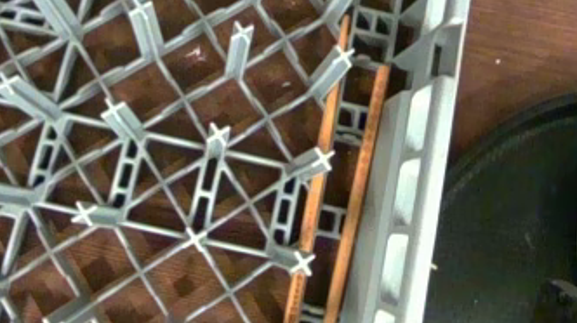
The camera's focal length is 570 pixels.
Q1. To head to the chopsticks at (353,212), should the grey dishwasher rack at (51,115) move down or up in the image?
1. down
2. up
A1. 1

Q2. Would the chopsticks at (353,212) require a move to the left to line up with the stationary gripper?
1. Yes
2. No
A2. 1

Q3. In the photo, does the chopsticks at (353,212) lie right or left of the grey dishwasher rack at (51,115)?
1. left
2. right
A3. 2

